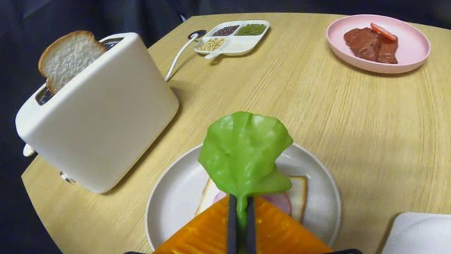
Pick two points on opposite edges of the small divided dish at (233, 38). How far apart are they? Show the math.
True size ~ 17.2 cm
Edge pixels: (194, 46), (267, 31)
Apparent size = sqrt((267 - 194)**2 + (46 - 31)**2) = 75 px
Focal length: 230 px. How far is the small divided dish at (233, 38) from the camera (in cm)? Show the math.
Depth = focal length * true size / apparent size = 230 * 17.2 / 75 = 52.7 cm
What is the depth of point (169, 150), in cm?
31.8
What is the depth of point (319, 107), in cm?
31.5
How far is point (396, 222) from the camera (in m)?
0.16
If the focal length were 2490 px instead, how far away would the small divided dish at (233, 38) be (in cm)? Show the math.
Depth = focal length * true size / apparent size = 2490 * 17.2 / 75 = 571.0 cm
